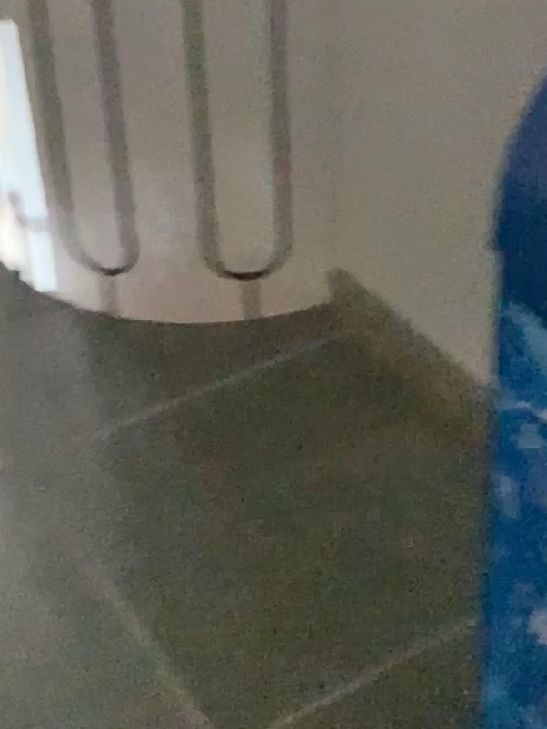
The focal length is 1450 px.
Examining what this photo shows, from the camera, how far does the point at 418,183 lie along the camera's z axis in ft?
7.77

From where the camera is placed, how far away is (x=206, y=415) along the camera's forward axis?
2.46m

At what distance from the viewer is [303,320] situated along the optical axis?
267 cm

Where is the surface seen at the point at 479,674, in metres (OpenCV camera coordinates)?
(0.24, 0.35, 1.69)

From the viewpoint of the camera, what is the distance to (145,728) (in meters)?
1.94

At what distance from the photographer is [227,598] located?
2.13 m

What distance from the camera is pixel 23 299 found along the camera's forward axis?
277 centimetres

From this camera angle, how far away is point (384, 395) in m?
2.47

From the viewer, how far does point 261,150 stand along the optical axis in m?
2.88

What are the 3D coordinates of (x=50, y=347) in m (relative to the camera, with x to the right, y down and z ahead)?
(-0.40, -0.03, 2.64)

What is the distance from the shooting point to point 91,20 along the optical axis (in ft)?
11.3
